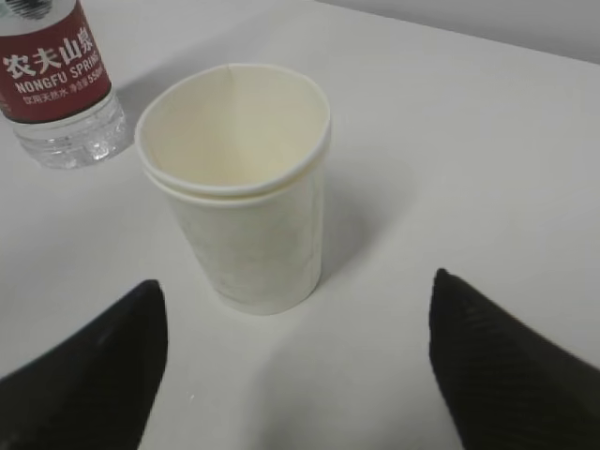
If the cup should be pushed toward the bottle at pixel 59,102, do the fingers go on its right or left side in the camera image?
Right.
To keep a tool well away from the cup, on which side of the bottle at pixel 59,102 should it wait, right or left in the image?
Left.
